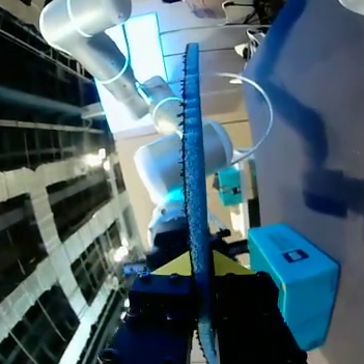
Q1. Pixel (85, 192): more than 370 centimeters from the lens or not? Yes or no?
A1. Yes.

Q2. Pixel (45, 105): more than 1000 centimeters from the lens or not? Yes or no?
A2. No.

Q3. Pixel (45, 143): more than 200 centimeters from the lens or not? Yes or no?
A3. Yes.

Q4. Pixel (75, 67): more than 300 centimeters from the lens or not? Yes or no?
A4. Yes.

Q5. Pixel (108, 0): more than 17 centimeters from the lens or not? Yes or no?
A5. Yes.

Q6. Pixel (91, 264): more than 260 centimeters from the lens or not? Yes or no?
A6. Yes.

